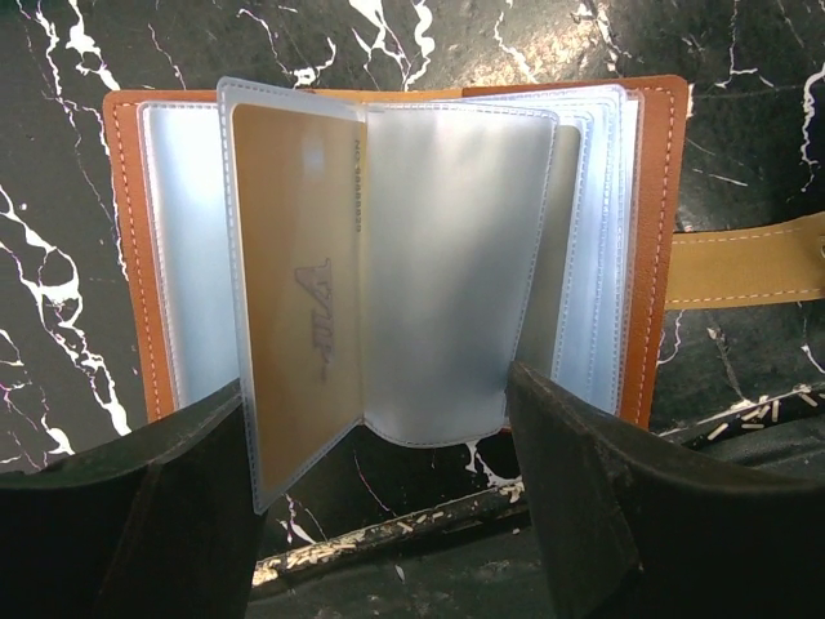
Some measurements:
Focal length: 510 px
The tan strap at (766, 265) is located 10.6 centimetres from the end effector's fingertips.
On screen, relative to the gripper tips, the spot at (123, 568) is lower.
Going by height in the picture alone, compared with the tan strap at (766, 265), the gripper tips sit lower.
